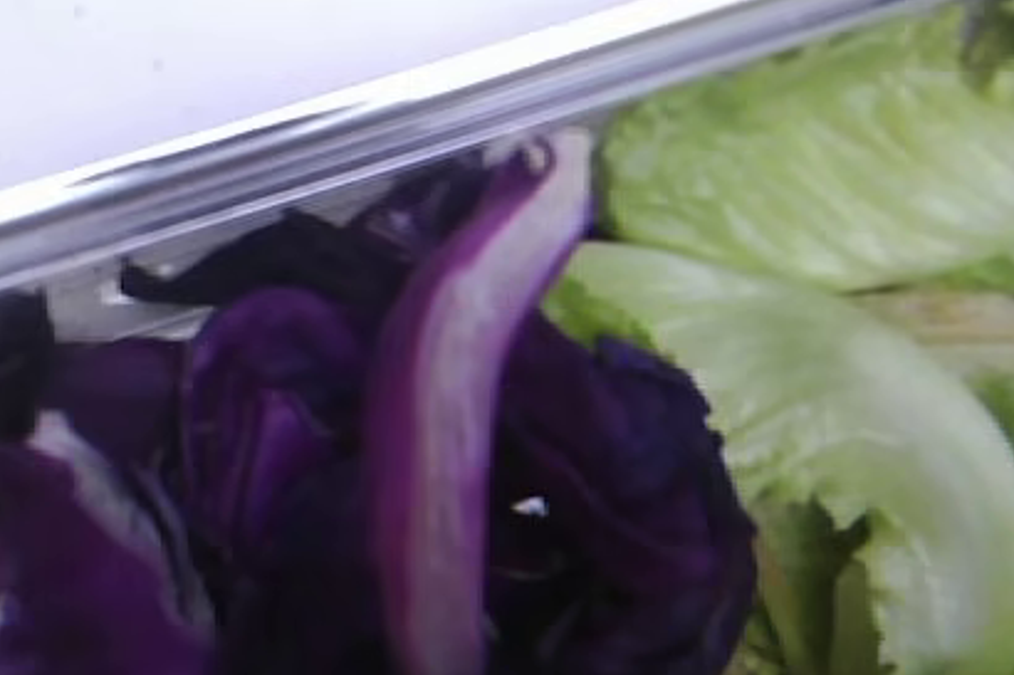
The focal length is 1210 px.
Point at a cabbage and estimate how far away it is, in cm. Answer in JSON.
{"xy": [901, 149], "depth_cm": 14.6}
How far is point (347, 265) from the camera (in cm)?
14.6
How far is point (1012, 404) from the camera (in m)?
0.15
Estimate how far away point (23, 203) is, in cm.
15.2
